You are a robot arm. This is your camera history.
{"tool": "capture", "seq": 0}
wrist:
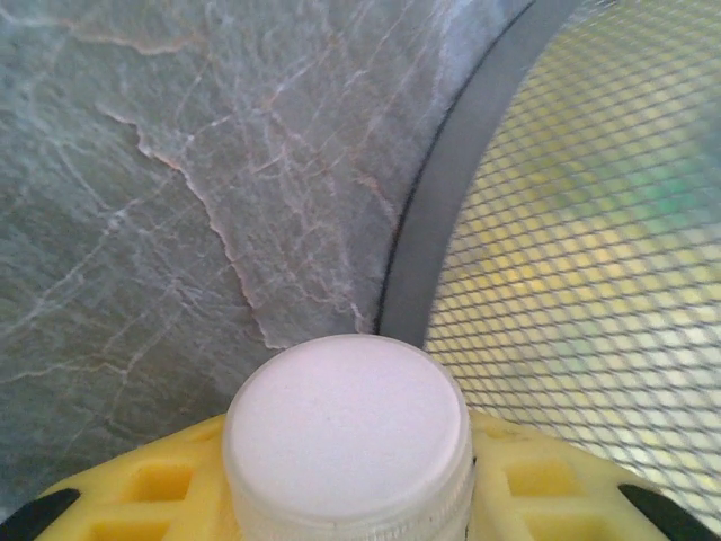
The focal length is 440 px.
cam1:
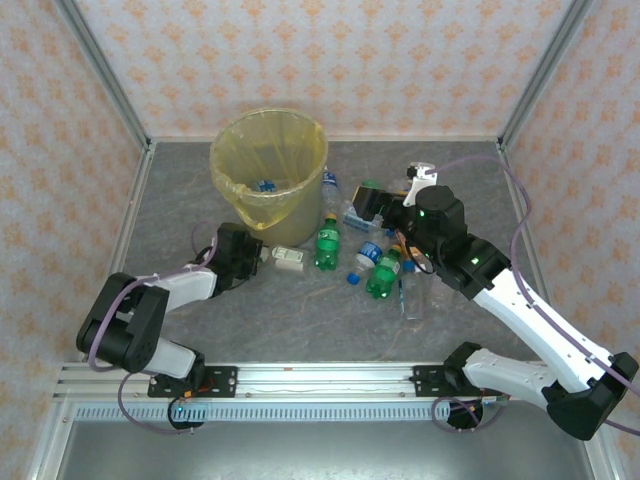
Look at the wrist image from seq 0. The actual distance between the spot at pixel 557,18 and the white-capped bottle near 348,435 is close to 111mm.
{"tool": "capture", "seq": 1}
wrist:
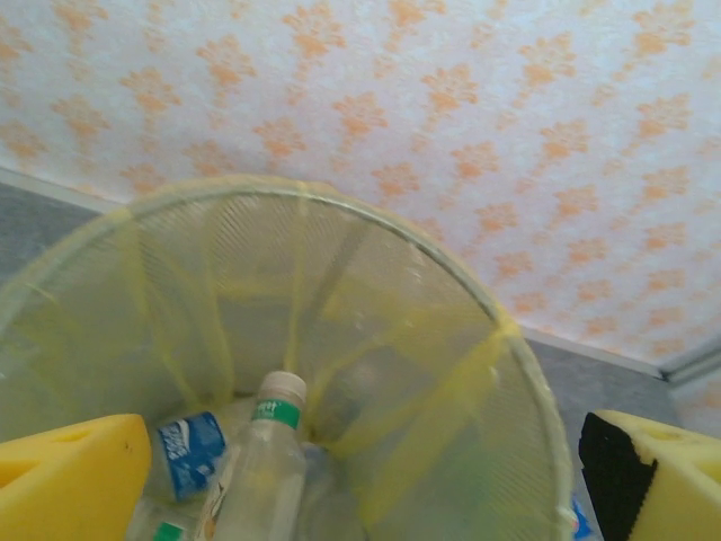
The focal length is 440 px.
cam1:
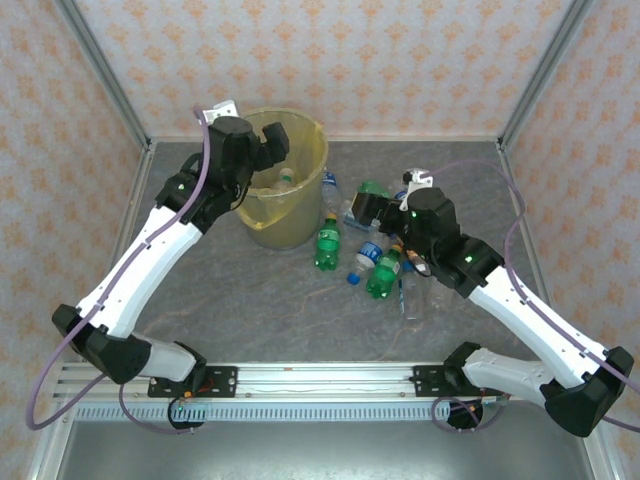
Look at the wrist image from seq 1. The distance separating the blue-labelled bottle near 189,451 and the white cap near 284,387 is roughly 91mm.
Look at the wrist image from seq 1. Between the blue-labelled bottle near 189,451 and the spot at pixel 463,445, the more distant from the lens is the blue-labelled bottle near 189,451.
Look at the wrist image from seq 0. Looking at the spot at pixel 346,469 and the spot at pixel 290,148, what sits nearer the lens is the spot at pixel 346,469.
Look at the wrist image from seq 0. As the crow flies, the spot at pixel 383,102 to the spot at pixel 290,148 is 26mm.
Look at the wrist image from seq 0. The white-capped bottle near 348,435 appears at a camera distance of 66mm.
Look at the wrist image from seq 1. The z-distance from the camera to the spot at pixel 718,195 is 518mm.
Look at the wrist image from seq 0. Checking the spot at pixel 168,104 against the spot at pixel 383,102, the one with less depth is the spot at pixel 168,104.
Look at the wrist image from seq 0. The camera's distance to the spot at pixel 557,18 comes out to 110mm.
